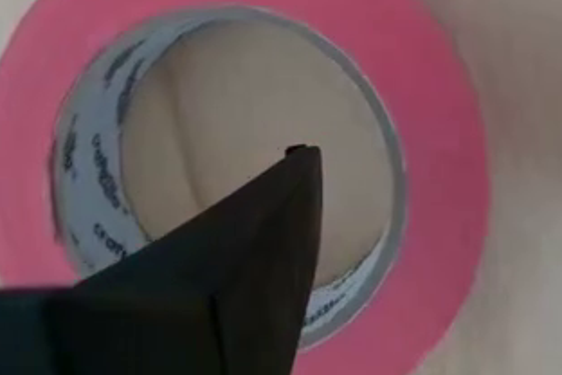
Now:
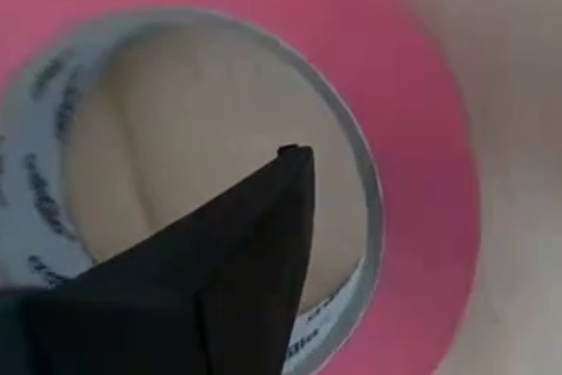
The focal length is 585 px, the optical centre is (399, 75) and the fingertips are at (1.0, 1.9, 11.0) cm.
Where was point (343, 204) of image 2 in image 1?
[369, 176]
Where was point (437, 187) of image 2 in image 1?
[453, 166]
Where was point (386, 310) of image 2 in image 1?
[404, 276]
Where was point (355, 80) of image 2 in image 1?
[384, 70]
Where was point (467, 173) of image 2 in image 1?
[480, 156]
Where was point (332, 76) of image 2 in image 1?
[364, 67]
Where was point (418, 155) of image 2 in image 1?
[438, 137]
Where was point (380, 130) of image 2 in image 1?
[405, 114]
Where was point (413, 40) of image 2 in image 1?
[435, 37]
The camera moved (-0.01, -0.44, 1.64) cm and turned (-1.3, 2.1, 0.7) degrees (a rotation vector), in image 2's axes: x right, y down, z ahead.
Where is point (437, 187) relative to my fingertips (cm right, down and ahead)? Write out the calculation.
Same point in image 1: (453, 166)
Lens distortion: small
Corrected for the turn = (453, 166) rotated by (1.3, -2.1, -0.7) degrees = (432, 152)
Parallax in y = 152 − 187 = -35 px
Pixels from centre = 152 − 75 = 77 px
Depth = (focal length × move down − pixels from centre × move ahead) / parallax = (585 × (-0.44) − 77 × 1.64) / (-35) = (-257.4 − 126.28) / (-35) = -383.68 / (-35) = 11.0 cm
Right of the camera = (x − centre x) × depth / focal length = (437 − 399) × 11.0 / 585 = 0.7 cm
Down from the camera = (y − centre y) × depth / focal length = (187 − 75) × 11.0 / 585 = 2.1 cm
From the fingertips = (right, down, depth) − fingertips = (0.7, 2.1, 11.0) − (1.0, 1.9, 11.0) = (-0.3, 0.2, 0.0) cm
Between the fingers? yes
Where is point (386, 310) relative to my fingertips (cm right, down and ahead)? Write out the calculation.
Same point in image 1: (404, 276)
Lens distortion: small
Corrected for the turn = (404, 276) rotated by (1.3, -2.1, -0.7) degrees = (385, 261)
Parallax in y = 261 − 310 = -49 px
Pixels from centre = 261 − 75 = 186 px
Depth = (focal length × move down − pixels from centre × move ahead) / parallax = (585 × (-0.44) − 186 × 1.64) / (-49) = (-257.4 − 305.04) / (-49) = -562.44 / (-49) = 11.5 cm
Right of the camera = (x − centre x) × depth / focal length = (386 − 399) × 11.5 / 585 = -0.3 cm
Down from the camera = (y − centre y) × depth / focal length = (310 − 75) × 11.5 / 585 = 4.6 cm
From the fingertips = (right, down, depth) − fingertips = (-0.3, 4.6, 11.5) − (1.0, 1.9, 11.0) = (-1.3, 2.7, 0.5) cm
Between the fingers? no
